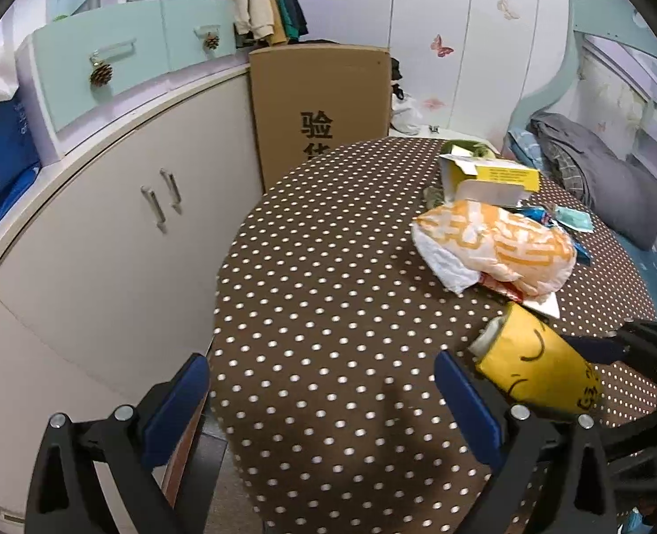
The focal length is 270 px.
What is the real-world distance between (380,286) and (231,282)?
0.109m

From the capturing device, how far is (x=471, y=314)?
0.584ft

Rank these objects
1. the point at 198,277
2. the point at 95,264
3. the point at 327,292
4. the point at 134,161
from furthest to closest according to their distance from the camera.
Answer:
the point at 198,277 → the point at 134,161 → the point at 95,264 → the point at 327,292

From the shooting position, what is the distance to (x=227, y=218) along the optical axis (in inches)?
32.48

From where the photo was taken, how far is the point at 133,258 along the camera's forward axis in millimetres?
445

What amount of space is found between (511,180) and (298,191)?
211 millimetres

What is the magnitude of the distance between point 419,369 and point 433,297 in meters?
0.057

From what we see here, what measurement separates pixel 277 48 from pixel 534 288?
35.52 inches

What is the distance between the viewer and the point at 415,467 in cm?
11.1

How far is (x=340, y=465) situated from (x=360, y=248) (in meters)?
0.157

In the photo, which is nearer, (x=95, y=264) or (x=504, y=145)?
(x=95, y=264)

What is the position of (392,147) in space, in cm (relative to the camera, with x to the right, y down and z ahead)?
(9.0, -16.8, 35.3)

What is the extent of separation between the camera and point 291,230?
0.761ft

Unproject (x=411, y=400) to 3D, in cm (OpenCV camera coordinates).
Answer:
(4.8, 7.5, 13.8)

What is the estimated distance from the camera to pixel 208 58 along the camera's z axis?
608 millimetres

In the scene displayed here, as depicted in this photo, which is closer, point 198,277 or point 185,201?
point 185,201

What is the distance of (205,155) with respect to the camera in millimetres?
633

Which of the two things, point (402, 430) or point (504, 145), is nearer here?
point (402, 430)

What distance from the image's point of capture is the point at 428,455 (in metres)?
0.115

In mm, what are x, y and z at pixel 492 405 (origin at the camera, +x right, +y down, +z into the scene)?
(53, 44, 68)

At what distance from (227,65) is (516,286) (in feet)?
3.414

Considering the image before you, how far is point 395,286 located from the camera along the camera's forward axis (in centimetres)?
19.3

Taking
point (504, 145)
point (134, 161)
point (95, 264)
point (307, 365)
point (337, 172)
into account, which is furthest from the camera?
point (504, 145)
